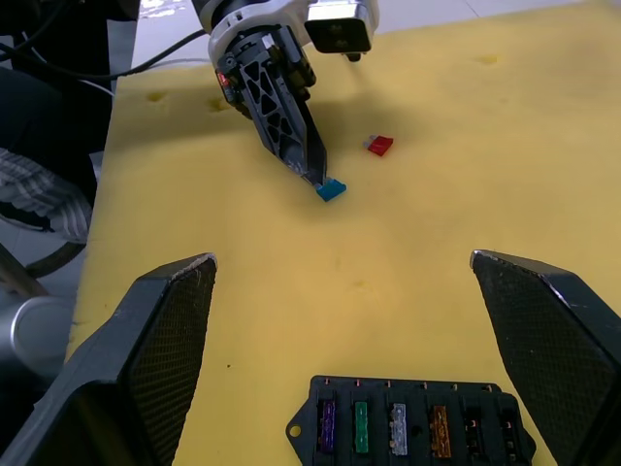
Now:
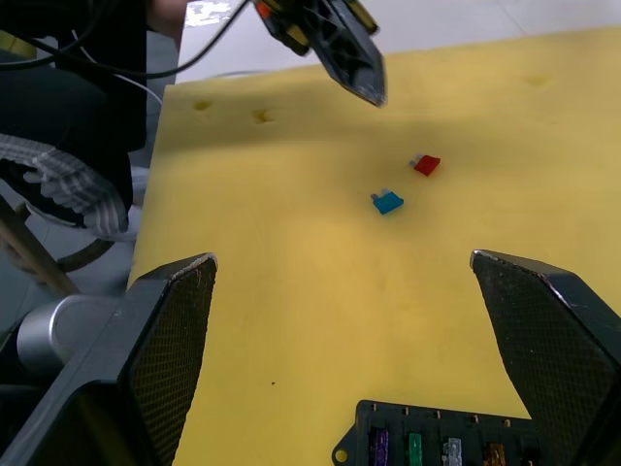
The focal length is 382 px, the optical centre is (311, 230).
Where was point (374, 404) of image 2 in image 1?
[326, 378]
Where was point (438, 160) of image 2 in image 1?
[391, 141]
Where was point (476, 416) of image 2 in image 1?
[425, 383]
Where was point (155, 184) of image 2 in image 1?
[108, 179]
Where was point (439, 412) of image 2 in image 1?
[389, 382]
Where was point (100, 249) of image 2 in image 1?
[71, 252]
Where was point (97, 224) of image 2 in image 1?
[65, 227]
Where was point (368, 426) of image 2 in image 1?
[316, 399]
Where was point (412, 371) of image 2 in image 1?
[365, 345]
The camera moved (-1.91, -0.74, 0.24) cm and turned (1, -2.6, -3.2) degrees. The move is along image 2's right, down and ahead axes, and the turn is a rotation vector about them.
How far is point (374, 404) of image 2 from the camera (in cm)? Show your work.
Match in image 1: (326, 378)
Lens distortion: small
Without the rotation = (326, 378) rotated by (-1, 2.6, 3.2) degrees = (335, 387)
Shift in x = 335 − 374 = -39 px
Pixels from centre = 335 − 311 = 24 px
Depth = (focal length × move right − pixels from centre × move ahead) ÷ shift = (382 × (-1.91) − 24 × 0.24) ÷ (-39) = (-729.62 − 5.76) ÷ (-39) = -735.38 ÷ (-39) = 18.9 cm
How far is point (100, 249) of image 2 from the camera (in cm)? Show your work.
Match in image 1: (71, 252)
Lens distortion: small
Without the rotation = (71, 252) rotated by (-1, 2.6, 3.2) degrees = (93, 245)
Shift in x = 93 − 100 = -7 px, too small to triangulate
Depth ≈ 87.4 cm
